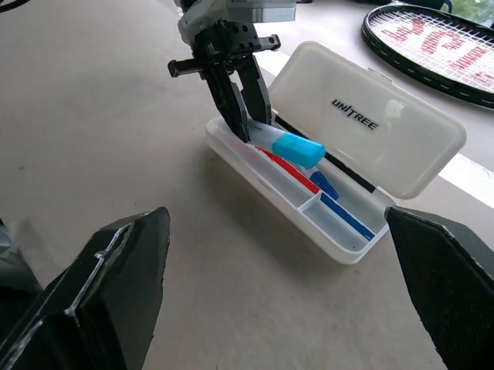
Determine the physical width of the blue-capped marker. Use centimeters.
Answer: 2
Please, the length of the blue-capped marker (centimeters)?
Answer: 7
How far is the blue-capped marker from where the picture was taken (centimeters)?
Answer: 25
